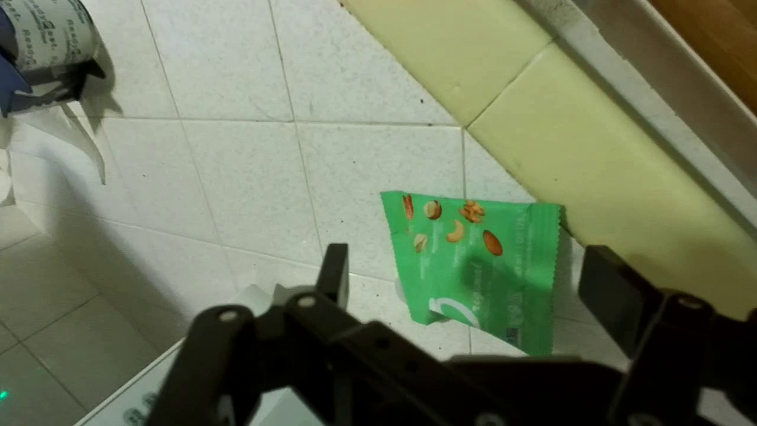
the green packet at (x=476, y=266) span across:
3 in.
